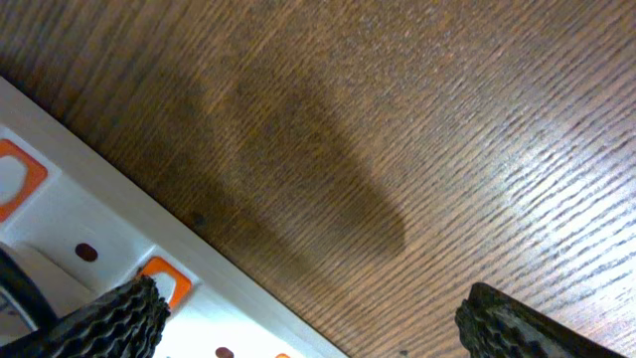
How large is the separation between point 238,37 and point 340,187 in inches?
2.38

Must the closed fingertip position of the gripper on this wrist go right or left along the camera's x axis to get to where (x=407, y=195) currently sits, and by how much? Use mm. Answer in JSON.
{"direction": "right", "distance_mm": 33}

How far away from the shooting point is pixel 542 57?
9.8cm

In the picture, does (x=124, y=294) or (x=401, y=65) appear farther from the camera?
(x=401, y=65)

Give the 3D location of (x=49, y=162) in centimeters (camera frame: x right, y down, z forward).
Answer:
(-8.2, -0.5, 9.9)

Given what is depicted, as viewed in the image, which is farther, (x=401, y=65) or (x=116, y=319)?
(x=401, y=65)

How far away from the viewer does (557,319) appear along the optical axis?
127 mm

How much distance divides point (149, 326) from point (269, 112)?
0.073 metres

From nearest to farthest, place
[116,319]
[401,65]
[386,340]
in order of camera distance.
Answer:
[116,319] → [401,65] → [386,340]

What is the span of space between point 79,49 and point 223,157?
59mm

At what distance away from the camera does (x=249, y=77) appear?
107mm

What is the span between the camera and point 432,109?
0.105m

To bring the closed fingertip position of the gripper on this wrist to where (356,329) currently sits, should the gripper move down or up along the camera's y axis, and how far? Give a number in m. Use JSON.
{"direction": "down", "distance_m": 0.029}

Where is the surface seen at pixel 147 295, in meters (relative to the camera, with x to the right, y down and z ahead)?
(-0.045, 0.032, 0.087)

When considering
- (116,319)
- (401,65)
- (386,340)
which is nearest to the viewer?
(116,319)

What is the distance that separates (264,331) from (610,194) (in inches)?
5.07

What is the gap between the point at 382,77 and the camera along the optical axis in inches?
4.07

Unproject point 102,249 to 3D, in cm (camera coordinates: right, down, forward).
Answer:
(-6.8, 2.3, 10.2)

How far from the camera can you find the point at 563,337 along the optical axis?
0.198ft

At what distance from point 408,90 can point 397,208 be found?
0.041 m

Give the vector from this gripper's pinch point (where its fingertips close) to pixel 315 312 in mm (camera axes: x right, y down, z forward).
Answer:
(0, 21, 39)

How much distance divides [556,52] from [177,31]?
0.119 metres

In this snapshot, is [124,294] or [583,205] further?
[583,205]

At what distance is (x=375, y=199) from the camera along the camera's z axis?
0.117 m

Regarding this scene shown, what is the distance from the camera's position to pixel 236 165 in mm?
117

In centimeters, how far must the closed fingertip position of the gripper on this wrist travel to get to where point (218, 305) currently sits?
3.7

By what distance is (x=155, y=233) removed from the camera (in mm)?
109
